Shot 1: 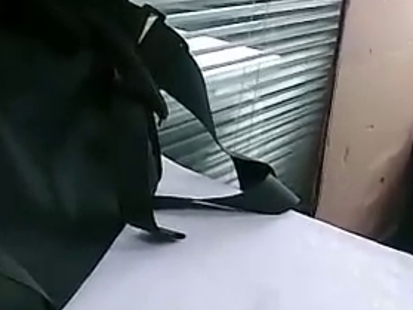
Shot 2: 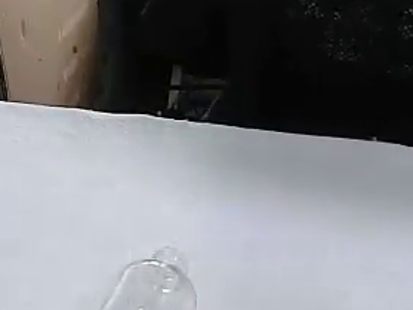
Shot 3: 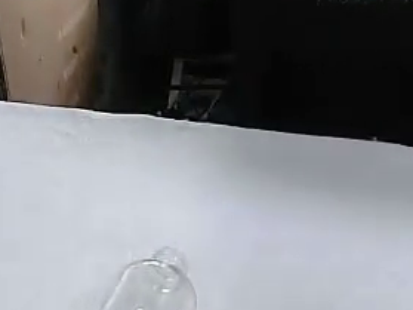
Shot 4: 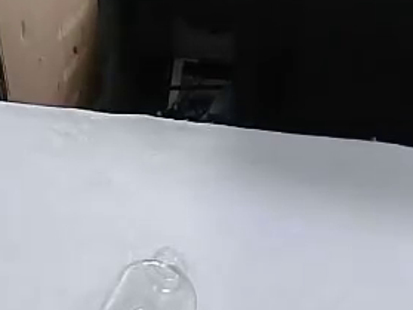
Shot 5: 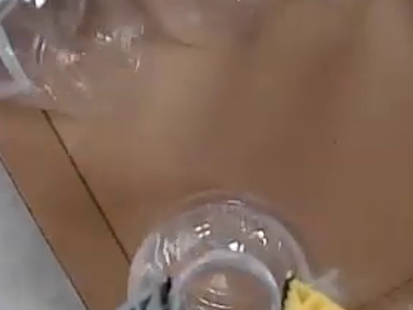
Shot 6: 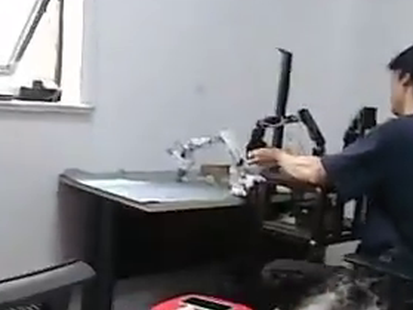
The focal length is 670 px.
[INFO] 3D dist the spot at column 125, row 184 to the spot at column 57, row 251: 0.352 m
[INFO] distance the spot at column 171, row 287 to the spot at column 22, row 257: 0.560 m
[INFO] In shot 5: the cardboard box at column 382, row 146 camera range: 0.224 m
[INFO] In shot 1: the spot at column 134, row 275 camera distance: 0.458 m
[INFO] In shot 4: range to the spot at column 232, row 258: 0.361 m
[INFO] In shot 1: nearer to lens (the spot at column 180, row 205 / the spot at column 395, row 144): the spot at column 180, row 205
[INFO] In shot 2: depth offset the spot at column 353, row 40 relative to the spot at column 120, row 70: -0.909 m
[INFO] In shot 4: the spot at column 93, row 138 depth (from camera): 0.469 m
